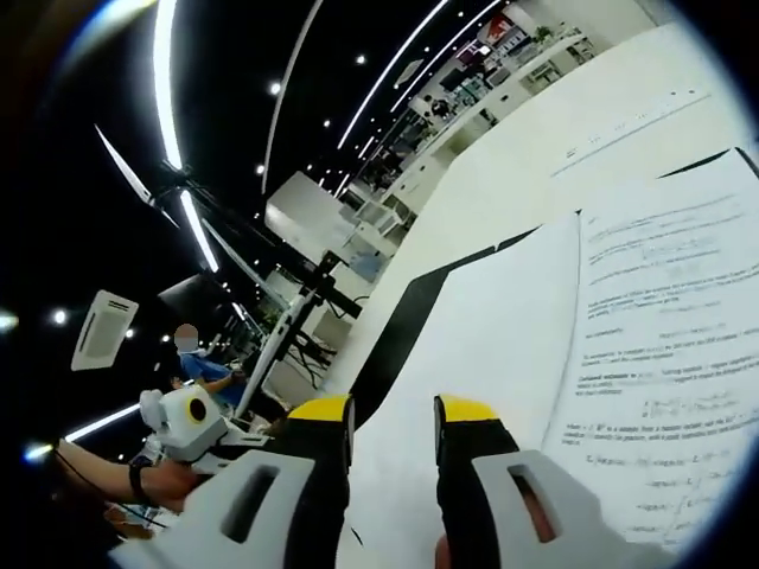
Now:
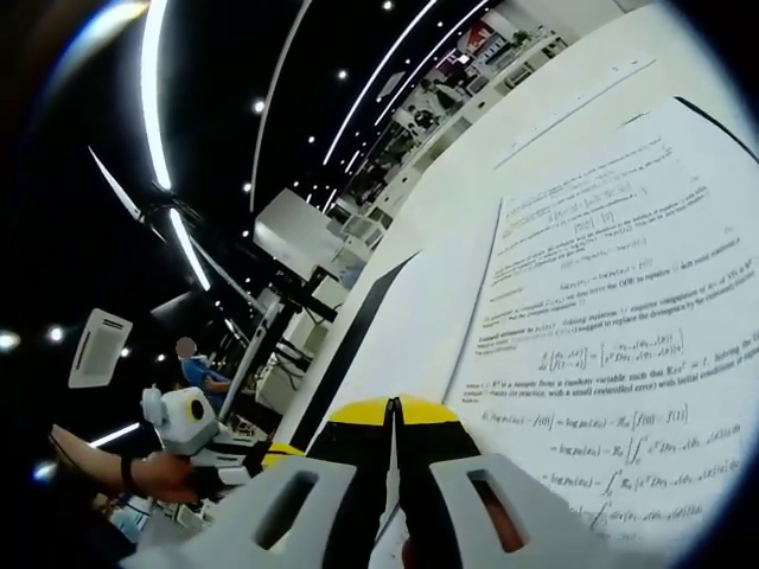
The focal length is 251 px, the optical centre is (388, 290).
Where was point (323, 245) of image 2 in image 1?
[334, 231]
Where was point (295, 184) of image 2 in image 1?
[309, 167]
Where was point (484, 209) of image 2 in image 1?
[550, 220]
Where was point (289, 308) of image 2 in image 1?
[313, 303]
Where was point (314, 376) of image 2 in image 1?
[344, 376]
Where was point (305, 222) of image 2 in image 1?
[318, 206]
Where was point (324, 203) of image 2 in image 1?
[336, 187]
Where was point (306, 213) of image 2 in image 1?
[319, 198]
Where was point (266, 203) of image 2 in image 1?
[278, 185]
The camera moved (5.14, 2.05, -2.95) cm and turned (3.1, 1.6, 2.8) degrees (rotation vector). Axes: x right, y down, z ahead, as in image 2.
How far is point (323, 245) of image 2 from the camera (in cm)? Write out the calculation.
Match in image 1: (334, 231)
Lens distortion: small
With the camera's turn undone = (334, 231) rotated by (-3.1, -1.6, -2.8) degrees = (325, 248)
Shift in y = 248 - 245 = 3 px, too small to triangulate
Estimated depth ~ 426.9 cm
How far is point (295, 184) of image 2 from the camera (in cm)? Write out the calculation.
Match in image 1: (309, 167)
Lens distortion: too large to triangulate
Estimated depth ~ 478.7 cm
